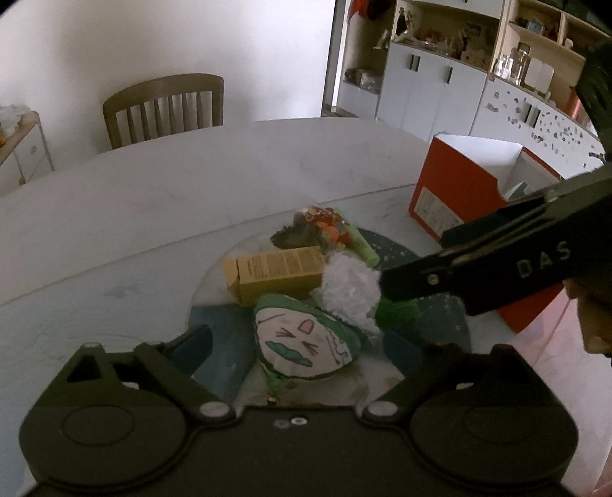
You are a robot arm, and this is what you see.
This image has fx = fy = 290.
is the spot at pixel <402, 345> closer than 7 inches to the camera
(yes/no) Yes.
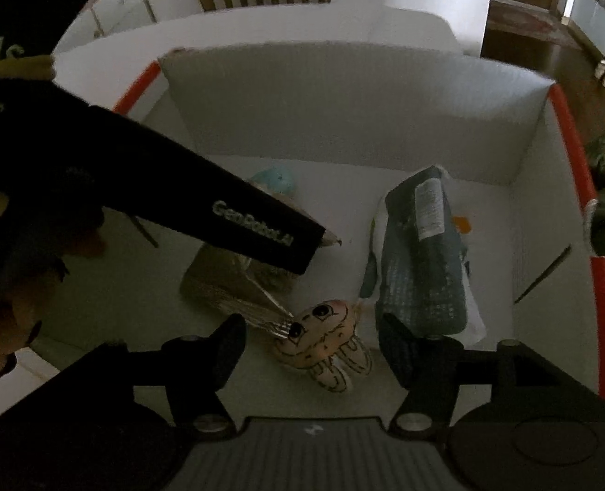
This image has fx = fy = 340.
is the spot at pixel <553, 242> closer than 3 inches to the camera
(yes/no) No.
